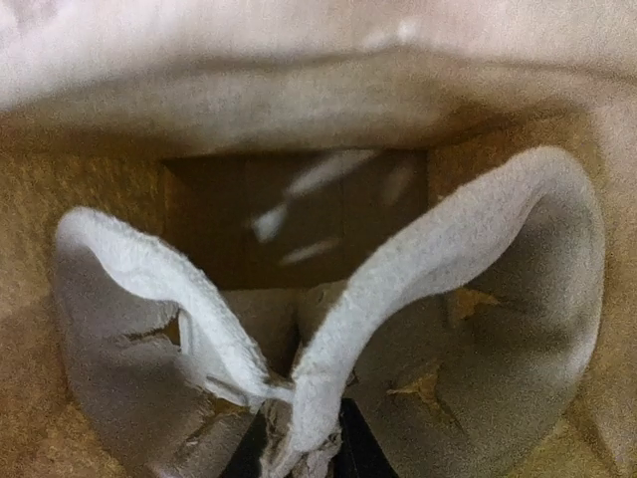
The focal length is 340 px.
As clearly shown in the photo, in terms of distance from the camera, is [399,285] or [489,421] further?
[489,421]

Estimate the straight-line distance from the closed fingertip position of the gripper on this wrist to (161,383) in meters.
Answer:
0.06

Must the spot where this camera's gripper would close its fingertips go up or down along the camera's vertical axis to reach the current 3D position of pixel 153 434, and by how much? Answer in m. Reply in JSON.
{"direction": "down", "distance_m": 0.020}

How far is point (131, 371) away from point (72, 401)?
0.093 ft

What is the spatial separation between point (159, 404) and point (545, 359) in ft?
0.46

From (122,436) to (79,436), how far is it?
0.055 feet

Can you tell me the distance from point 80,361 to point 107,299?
0.084 ft

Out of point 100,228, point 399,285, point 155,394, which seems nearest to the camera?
point 399,285

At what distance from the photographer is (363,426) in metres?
0.07

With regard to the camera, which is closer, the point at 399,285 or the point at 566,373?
the point at 399,285

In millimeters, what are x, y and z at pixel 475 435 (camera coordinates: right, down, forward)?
(58, 70, 99)

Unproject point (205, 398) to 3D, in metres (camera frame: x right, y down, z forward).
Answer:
(-0.038, 0.057, 0.111)

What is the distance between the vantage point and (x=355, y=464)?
0.06 meters

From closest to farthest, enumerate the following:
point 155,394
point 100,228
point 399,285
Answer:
point 399,285 < point 100,228 < point 155,394

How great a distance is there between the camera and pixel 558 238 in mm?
91

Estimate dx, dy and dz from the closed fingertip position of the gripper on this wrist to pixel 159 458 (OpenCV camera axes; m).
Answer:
(-0.054, 0.026, 0.004)

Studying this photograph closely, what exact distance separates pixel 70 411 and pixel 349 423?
10.0cm

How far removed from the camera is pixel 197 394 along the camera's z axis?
11.1 centimetres

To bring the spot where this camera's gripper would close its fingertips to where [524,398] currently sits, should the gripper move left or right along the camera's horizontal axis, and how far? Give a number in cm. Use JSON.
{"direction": "right", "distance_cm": 7.8}

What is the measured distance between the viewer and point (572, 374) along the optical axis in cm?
8.7

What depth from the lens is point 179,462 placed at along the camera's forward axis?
0.10 metres

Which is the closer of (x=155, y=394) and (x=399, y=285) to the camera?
(x=399, y=285)

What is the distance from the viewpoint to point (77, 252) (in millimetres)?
93

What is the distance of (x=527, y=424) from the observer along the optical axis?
0.304 feet

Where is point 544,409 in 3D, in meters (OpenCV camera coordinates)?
(0.083, 0.060, 0.092)

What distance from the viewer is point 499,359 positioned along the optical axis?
11.4cm
